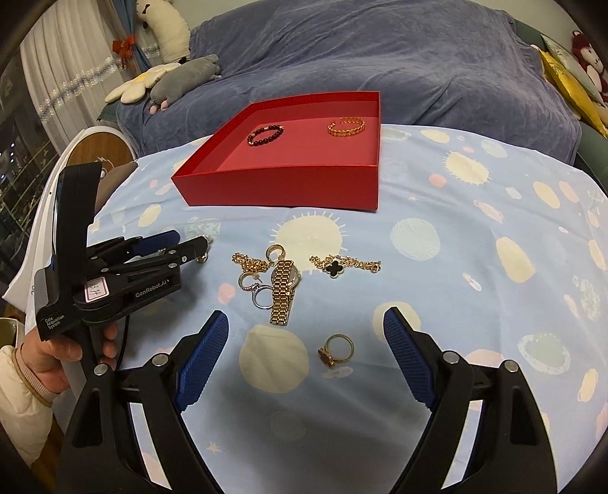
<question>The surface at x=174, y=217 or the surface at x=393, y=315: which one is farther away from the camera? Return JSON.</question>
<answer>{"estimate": "surface at x=174, y=217"}</answer>
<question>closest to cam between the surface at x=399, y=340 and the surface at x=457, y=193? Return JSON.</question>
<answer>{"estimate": "surface at x=399, y=340"}</answer>
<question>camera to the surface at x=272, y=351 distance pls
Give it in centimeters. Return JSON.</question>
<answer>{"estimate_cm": 15.1}</answer>
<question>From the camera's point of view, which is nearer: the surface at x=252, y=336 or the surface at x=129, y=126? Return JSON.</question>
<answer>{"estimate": "surface at x=252, y=336"}</answer>
